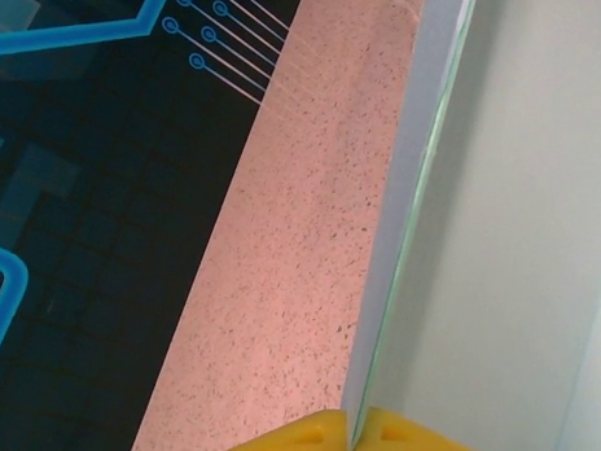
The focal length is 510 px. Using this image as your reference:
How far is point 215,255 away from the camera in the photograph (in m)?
0.526

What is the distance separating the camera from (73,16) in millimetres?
504

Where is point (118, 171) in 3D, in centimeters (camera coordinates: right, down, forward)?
(-17.7, -5.2, 51.2)

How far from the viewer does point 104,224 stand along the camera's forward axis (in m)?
0.499

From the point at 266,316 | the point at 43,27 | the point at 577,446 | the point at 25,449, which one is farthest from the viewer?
the point at 43,27

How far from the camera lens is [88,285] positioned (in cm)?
48.5

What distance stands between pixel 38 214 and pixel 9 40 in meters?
0.154

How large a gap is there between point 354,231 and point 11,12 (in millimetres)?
369

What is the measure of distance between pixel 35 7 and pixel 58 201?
0.177m

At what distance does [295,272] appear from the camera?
1.295ft

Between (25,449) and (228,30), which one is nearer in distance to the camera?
(25,449)

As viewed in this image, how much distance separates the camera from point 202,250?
0.551 meters

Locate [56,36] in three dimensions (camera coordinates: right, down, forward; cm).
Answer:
(-22.5, -17.4, 49.4)

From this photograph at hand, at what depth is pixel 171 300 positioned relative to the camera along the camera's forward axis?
1.728ft

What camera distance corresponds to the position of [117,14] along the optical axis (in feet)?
1.728

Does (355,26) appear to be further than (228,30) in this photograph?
No

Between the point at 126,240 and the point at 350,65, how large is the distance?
273 mm

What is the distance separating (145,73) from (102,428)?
352 millimetres

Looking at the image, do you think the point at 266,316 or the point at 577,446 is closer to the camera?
the point at 577,446

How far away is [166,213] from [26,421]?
0.226 meters

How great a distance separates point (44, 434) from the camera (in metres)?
0.451

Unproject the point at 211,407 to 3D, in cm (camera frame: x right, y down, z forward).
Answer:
(-7.1, 14.7, 40.7)

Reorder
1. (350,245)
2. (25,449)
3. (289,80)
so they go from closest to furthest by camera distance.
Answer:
(350,245), (25,449), (289,80)
